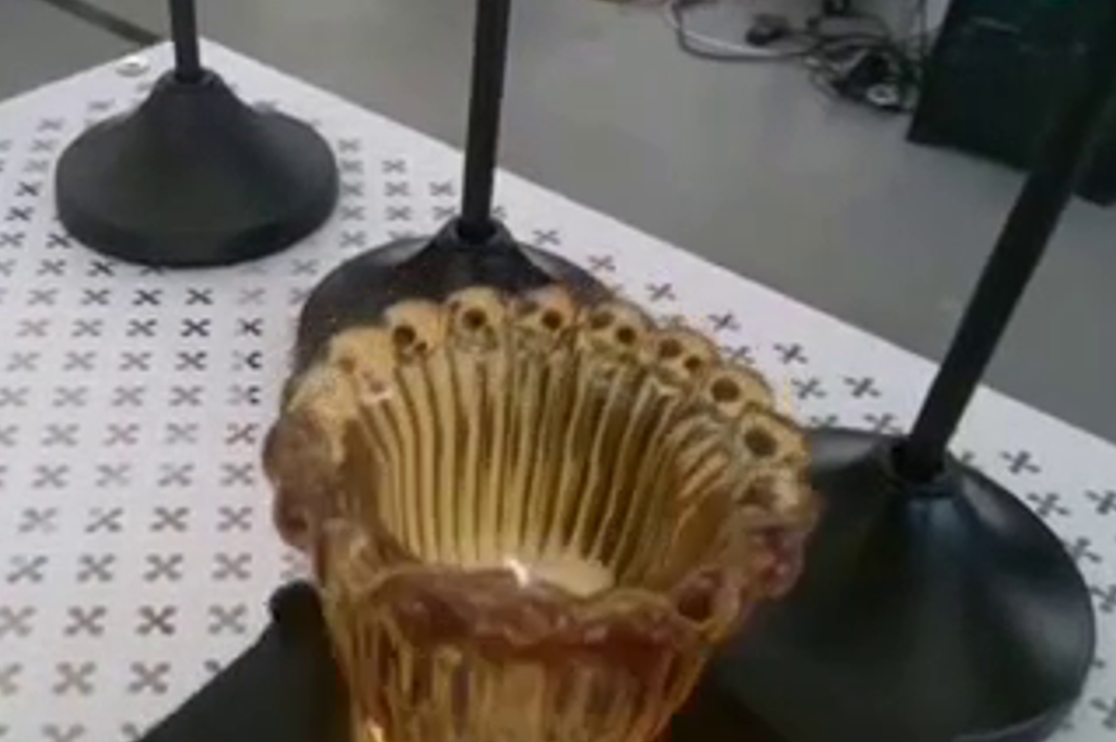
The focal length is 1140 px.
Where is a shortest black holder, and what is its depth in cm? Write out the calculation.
Pixel: (201, 173)
Edges: (57, 169), (334, 169)
Size in the image = 334 - 57 = 277 px
Physical size ~ 6.4 cm
Depth = focal length * physical size / size in the image = 1140 * 6.4 / 277 = 26.3 cm
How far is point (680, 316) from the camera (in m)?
0.241
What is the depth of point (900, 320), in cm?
182.9
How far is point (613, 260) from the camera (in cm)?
25.6
